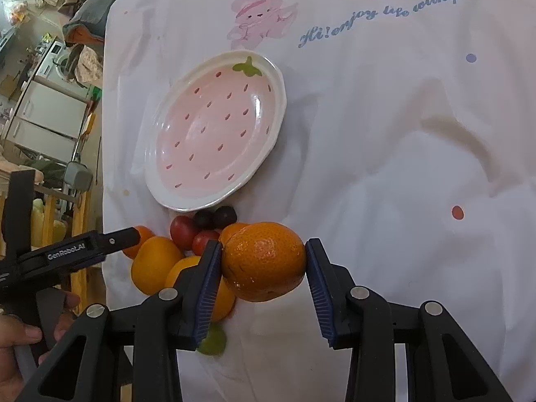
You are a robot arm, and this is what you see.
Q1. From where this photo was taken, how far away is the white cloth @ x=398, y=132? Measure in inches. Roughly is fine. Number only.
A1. 7

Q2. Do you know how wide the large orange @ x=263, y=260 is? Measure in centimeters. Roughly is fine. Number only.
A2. 4

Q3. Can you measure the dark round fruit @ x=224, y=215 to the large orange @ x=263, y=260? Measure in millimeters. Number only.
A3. 135

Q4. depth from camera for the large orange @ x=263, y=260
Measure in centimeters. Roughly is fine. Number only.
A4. 10

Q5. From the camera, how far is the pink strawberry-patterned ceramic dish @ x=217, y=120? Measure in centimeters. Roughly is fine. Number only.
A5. 29

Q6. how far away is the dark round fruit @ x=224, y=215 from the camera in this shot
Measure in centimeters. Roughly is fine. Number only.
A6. 23

